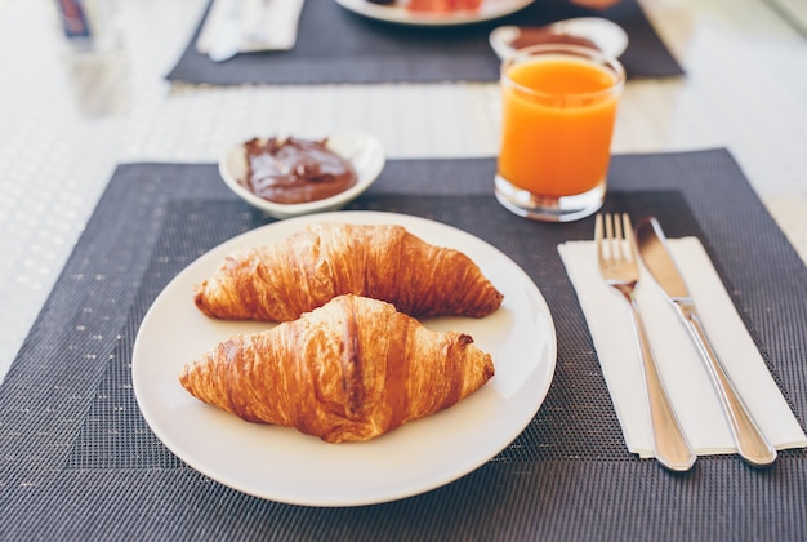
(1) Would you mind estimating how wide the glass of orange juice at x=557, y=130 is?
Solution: About 0.071 m across.
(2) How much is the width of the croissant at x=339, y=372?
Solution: Maybe 0.069 m.
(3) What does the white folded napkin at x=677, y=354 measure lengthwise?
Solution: around 0.170 m
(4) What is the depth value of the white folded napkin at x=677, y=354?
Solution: Somewhere near 0.583 m.
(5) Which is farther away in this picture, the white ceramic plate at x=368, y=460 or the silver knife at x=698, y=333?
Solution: The silver knife is the farther one.
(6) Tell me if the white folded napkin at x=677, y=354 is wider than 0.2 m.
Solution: no
